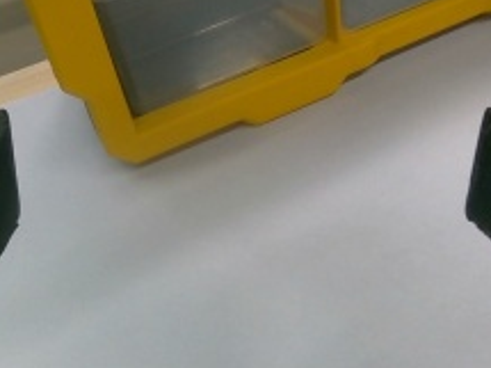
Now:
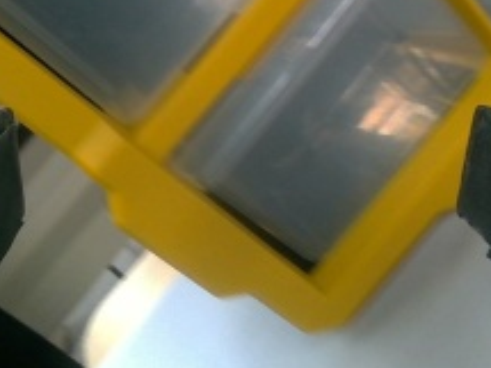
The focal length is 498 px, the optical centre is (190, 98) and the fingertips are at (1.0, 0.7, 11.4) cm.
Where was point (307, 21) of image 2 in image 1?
out of view
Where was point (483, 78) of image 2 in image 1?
[311, 50]
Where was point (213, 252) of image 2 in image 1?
[77, 52]
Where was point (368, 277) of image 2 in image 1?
[172, 139]
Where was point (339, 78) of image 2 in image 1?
[216, 10]
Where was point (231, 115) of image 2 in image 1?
out of view
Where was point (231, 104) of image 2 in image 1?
out of view
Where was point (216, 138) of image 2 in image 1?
out of view
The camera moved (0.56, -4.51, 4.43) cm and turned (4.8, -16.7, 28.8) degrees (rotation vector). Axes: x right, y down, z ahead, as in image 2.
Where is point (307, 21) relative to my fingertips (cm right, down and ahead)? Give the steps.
Same point in image 1: out of view, so can't triangulate
Depth: about 16.7 cm
Right of the camera = (x - centre x) * depth / focal length = (307 - 190) * 16.7 / 498 = 3.9 cm
Down from the camera = (y - centre y) * depth / focal length = (21 - 98) * 16.7 / 498 = -2.6 cm
From the fingertips = (right, down, depth) - fingertips = (3.9, -2.6, 16.7) - (1.0, 0.7, 11.4) = (2.9, -3.3, 5.3) cm
Between the fingers? no
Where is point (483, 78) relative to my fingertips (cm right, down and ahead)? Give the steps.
Same point in image 1: (311, 50)
Lens distortion: small
Without the rotation = (311, 50) rotated by (-4.8, 16.7, -28.8) degrees = (439, -9)
Shift in y = -9 - 78 = -87 px
Pixels from centre = -9 - 98 = -107 px
Depth = (focal length * move down - pixels from centre * move ahead) / shift = (498 * (-4.51) - (-107) * 4.43) / (-87) = (-2245.98 - (-474.01)) / (-87) = -1771.97 / (-87) = 20.4 cm
Right of the camera = (x - centre x) * depth / focal length = (483 - 190) * 20.4 / 498 = 12.0 cm
Down from the camera = (y - centre y) * depth / focal length = (78 - 98) * 20.4 / 498 = -0.8 cm
From the fingertips = (right, down, depth) - fingertips = (12.0, -0.8, 20.4) - (1.0, 0.7, 11.4) = (11.0, -1.5, 9.0) cm
Between the fingers? no
